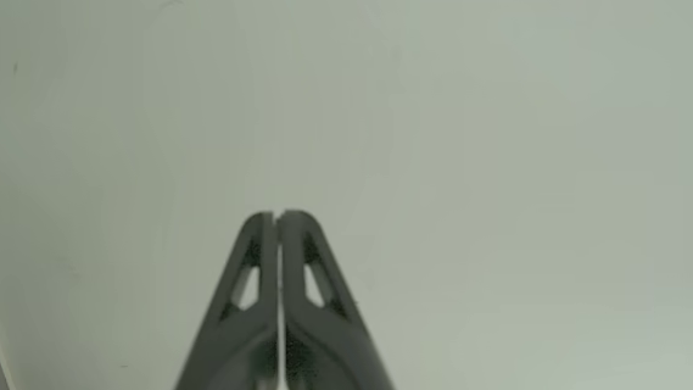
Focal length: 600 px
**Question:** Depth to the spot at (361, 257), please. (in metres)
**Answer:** 0.782 metres

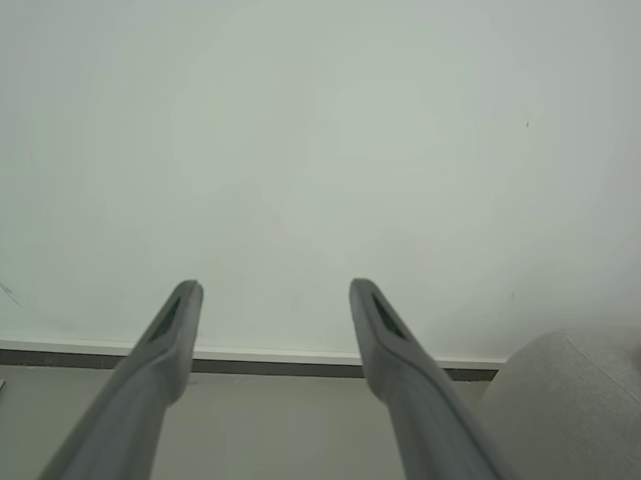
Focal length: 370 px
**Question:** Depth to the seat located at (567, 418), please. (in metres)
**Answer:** 0.534 metres

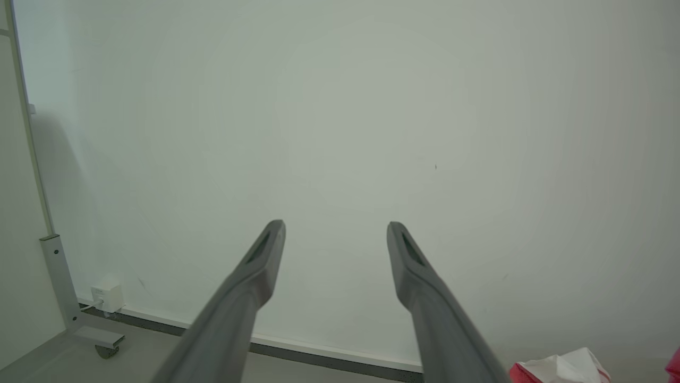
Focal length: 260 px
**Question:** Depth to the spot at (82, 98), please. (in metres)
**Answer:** 0.722 metres

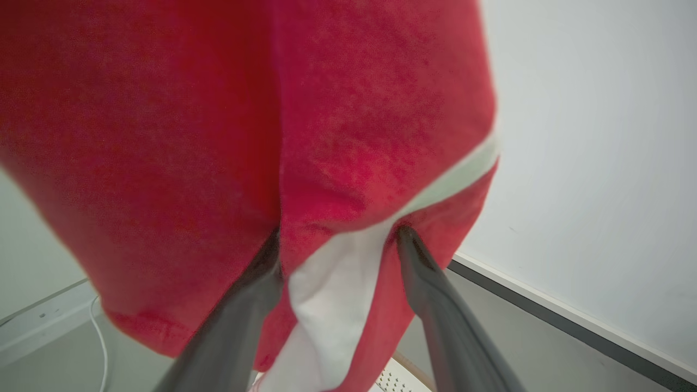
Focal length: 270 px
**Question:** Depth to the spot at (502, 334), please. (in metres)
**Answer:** 0.552 metres

